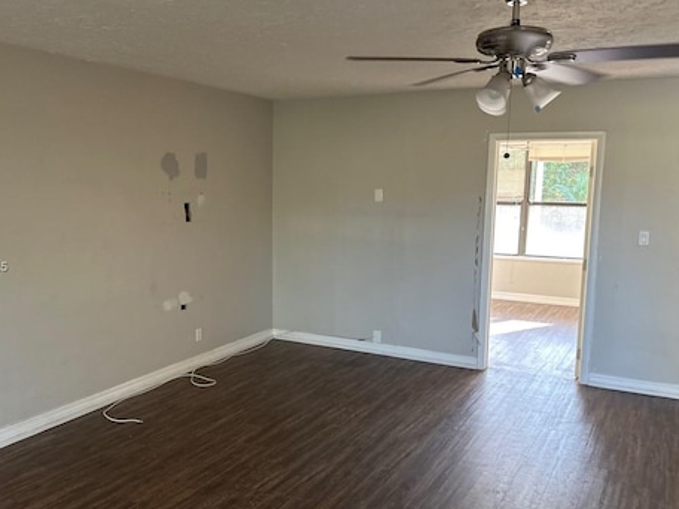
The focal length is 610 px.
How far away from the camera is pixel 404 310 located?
5.83m

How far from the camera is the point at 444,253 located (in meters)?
5.60

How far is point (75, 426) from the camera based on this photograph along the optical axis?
13.0 feet

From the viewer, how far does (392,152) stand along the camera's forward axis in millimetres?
5715

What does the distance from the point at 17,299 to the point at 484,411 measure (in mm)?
3286

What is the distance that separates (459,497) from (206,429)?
170cm

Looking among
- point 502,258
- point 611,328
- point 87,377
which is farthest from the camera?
point 502,258

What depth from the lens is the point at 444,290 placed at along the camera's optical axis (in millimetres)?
5640

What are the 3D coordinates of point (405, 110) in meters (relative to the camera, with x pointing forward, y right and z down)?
(5.61, 0.59, -1.29)

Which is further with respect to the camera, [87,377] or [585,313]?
[585,313]

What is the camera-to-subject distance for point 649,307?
5019 mm

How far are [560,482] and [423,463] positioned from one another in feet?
2.47

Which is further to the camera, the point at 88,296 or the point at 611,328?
the point at 611,328

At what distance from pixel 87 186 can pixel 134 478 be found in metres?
1.98

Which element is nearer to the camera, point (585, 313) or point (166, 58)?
point (166, 58)

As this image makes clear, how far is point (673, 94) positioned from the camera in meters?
4.82

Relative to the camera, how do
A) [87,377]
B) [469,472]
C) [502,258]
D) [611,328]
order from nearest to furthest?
[469,472], [87,377], [611,328], [502,258]

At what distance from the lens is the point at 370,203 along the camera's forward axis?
231 inches

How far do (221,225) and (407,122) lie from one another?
6.30 ft

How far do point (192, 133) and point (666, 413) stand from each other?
422 cm

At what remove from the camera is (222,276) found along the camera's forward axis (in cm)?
561

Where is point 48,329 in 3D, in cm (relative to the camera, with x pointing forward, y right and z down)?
(390, -191, 49)

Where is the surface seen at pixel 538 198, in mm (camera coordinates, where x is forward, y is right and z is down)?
(8897, 2776, -780)
